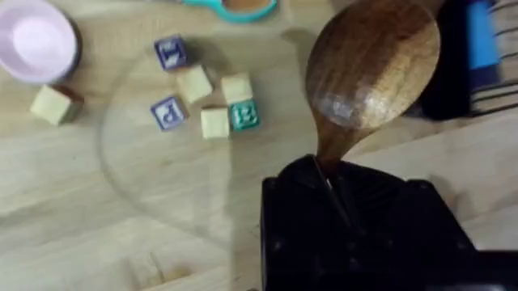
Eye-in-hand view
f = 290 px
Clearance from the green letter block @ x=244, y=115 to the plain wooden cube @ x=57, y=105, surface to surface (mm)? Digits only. 156
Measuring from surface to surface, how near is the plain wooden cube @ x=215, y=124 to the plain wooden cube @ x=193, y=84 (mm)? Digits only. 12
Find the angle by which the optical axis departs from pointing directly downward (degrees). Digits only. 11
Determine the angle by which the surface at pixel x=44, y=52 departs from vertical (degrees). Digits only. 85
